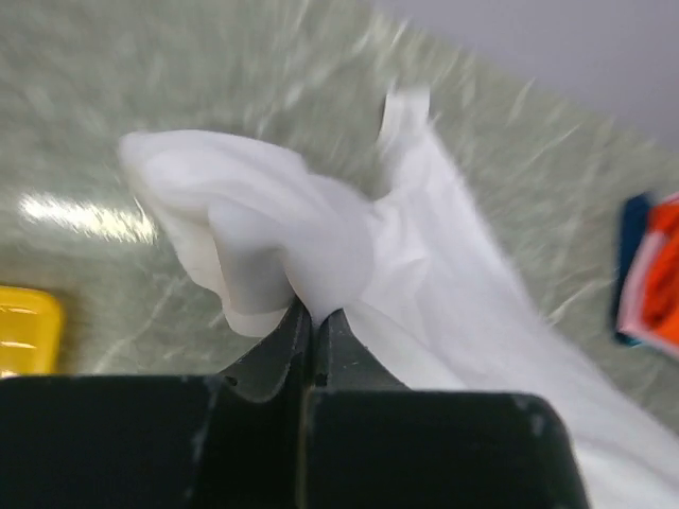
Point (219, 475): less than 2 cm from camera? No
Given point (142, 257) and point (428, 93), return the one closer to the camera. Point (142, 257)
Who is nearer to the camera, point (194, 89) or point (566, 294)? Point (194, 89)
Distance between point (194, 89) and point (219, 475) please 36.8 cm
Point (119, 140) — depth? 32.8 cm
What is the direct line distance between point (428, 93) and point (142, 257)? 32.7 cm
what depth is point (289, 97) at 38.2 cm
